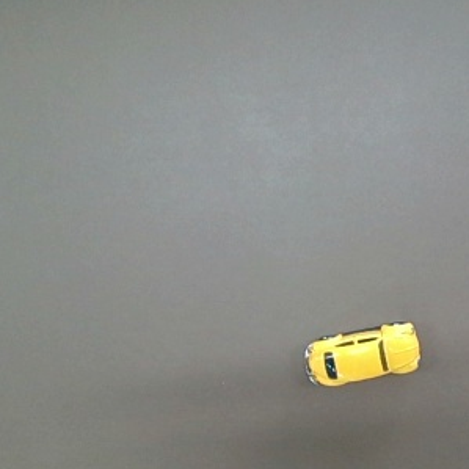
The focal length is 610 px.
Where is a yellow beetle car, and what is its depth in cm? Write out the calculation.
Position in the image: (374, 352)
Edge pixels: (307, 364), (418, 344)
Size in the image = √((418 − 307)² + (364 − 344)²) = 113 px
True size ≈ 10.7 cm
Depth = focal length × true size / size in the image = 610 × 10.7 / 113 = 57.8 cm
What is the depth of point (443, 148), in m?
0.589
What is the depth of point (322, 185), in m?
0.589
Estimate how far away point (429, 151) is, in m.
0.589
